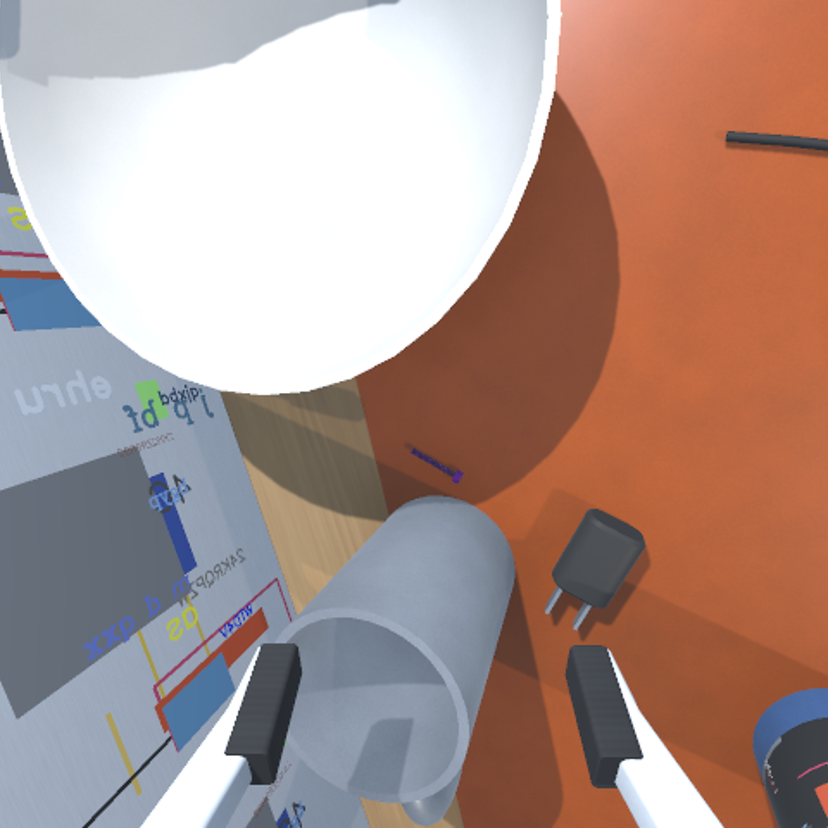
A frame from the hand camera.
Operator: Along the approach direction, how far must the gripper still advance to reach the bolt?
(A) 6.5 in
(B) 4.0 in
Robot: B
Operator: State whether the mug appears left or right of the gripper.
(A) right
(B) left
Robot: B
Operator: How far am I from the plug, measured at the fingertips?
(A) 8.1 in
(B) 3.7 in
(C) 1.7 in
(D) 17.4 in
Robot: B
Operator: To aim at the mug, must I shift up or down in what my camera sees?
(A) down
(B) up
Robot: A
Operator: What's the depth to the mug?
(A) 12.6 in
(B) 19.7 in
(C) 8.1 in
Robot: C
